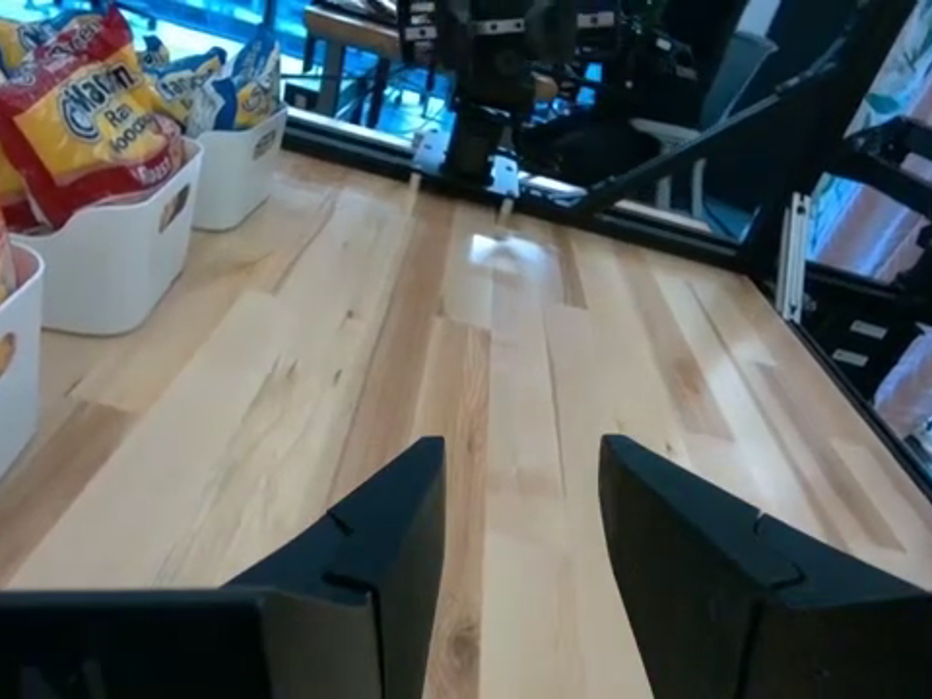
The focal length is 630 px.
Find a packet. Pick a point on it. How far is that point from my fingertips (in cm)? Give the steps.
Where the fingertips would meet: at (522, 465), depth ~ 11.0 cm
Packet: at (94, 146), depth ~ 31.7 cm
Forward = object depth - fingertip depth = 31.7 - 11.0 = 20.7 cm
Right of the fingertips ~ -19.8 cm
Down from the fingertips ~ -12.5 cm
Straight-line distance = sqrt(forward**2 + right**2 + down**2) = sqrt(20.7**2 + (-19.8)**2 + (-12.5)**2) = 31.3 cm
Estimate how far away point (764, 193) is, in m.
0.75
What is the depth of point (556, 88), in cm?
57.4
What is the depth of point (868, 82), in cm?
66.8
